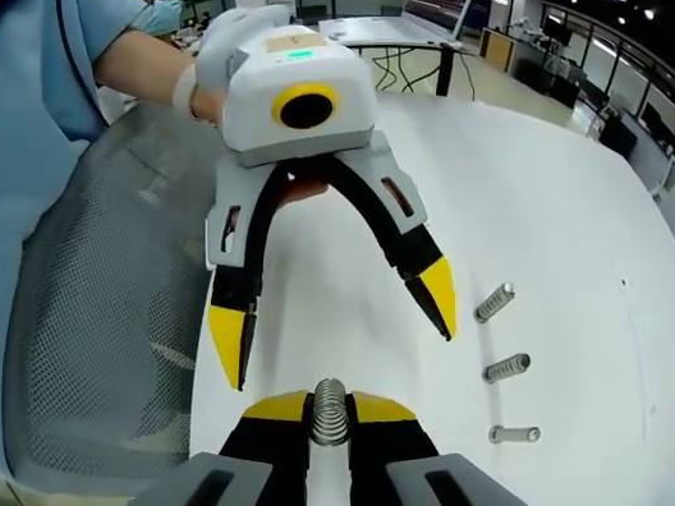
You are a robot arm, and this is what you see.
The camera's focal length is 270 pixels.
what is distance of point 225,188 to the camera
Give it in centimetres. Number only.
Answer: 14
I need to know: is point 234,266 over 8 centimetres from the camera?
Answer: Yep
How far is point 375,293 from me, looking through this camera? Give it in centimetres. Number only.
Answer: 25
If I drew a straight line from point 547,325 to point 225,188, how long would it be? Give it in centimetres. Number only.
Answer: 32
